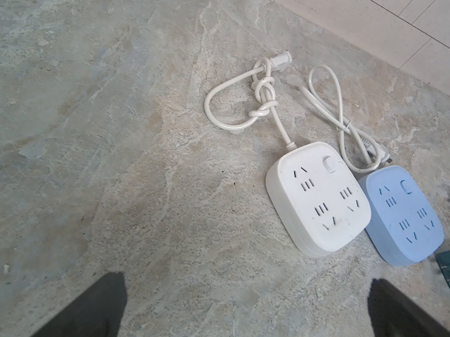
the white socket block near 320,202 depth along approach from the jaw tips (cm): 14.1
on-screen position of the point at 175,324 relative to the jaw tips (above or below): below
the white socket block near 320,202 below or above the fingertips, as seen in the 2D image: above
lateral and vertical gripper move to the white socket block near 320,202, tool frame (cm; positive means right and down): (7.3, 8.4)
